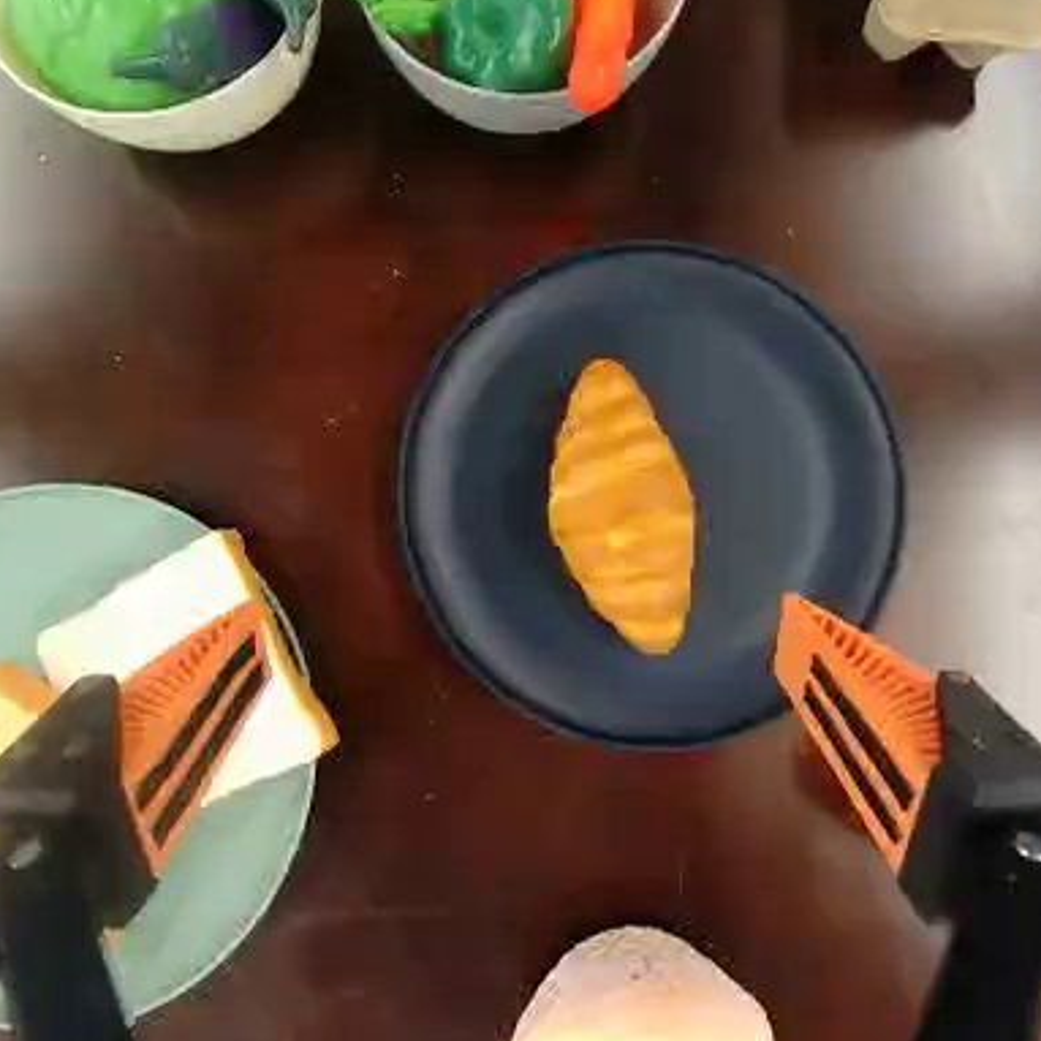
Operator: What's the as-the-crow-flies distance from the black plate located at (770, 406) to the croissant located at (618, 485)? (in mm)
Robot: Close to 109 mm.
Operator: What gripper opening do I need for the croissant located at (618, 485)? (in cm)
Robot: Just about 6.6 cm.
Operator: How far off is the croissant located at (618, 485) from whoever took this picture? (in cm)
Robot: 29.8 cm, roughly.
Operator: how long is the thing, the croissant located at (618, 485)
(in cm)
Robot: About 13.0 cm.
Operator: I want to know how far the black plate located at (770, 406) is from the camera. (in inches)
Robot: Around 13.6 in.
